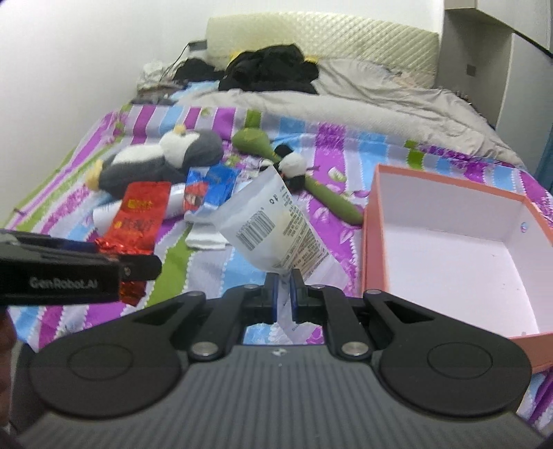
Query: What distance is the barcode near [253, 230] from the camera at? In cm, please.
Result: 14.8
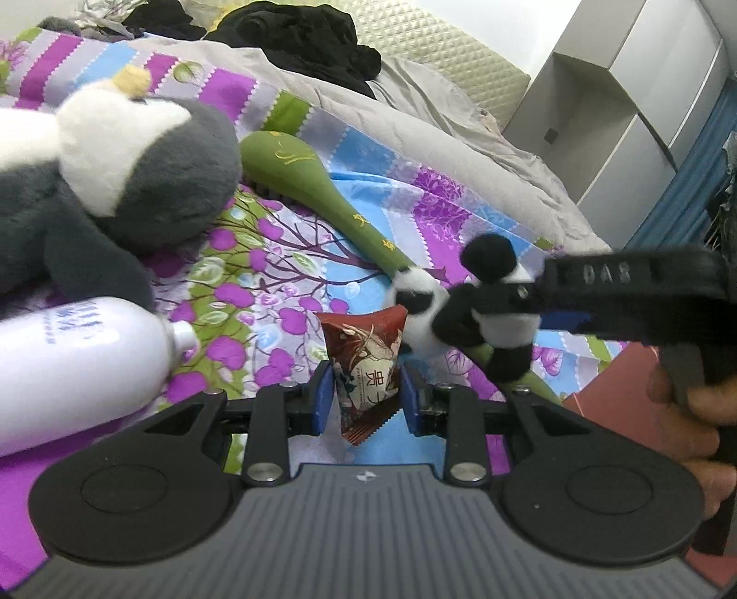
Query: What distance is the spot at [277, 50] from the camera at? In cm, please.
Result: 64.4
